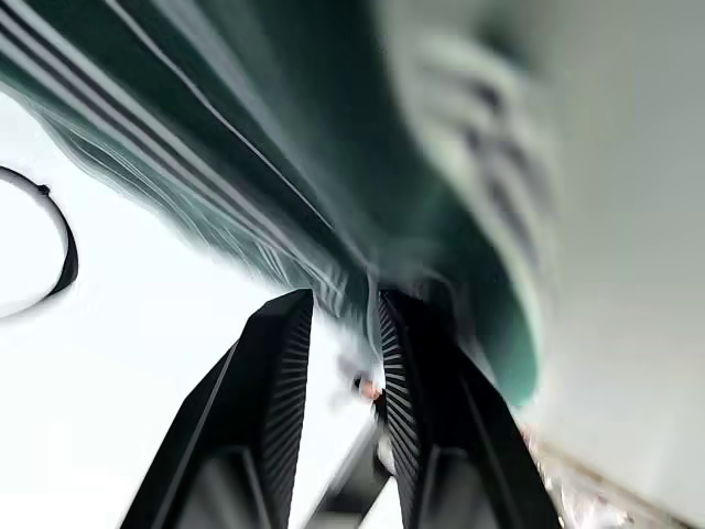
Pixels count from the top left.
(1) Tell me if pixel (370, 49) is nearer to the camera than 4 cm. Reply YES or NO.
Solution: NO
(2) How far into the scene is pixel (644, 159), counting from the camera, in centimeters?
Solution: 7.7 cm
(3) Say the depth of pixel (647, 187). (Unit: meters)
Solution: 0.081 m
